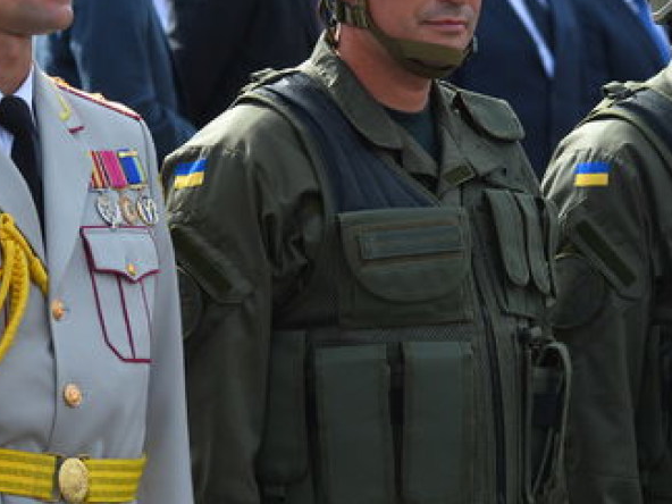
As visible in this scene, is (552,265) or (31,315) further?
(552,265)

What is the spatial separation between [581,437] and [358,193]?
931 millimetres

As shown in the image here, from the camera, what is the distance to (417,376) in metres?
8.57

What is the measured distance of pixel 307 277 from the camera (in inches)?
342

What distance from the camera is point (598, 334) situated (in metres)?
9.52

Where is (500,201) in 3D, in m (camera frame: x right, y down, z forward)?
(0.29, -0.09, 9.01)

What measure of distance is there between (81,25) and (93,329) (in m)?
7.64

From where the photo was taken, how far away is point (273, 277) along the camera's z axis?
861cm

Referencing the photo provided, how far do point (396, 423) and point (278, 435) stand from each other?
197mm

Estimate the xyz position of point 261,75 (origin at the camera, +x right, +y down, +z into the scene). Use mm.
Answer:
(-133, -315, 9221)

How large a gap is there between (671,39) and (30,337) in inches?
115

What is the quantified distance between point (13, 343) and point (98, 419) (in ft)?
0.67

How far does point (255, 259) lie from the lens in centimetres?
855

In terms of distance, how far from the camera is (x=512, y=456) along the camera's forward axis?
8808 mm

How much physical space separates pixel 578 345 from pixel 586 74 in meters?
9.95

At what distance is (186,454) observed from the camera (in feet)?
26.5

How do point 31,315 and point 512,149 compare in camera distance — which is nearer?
point 31,315

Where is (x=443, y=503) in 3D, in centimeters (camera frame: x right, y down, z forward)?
(18, 42, 861)

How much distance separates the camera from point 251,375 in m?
8.53

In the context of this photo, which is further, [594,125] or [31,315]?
[594,125]

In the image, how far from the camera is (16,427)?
756 cm
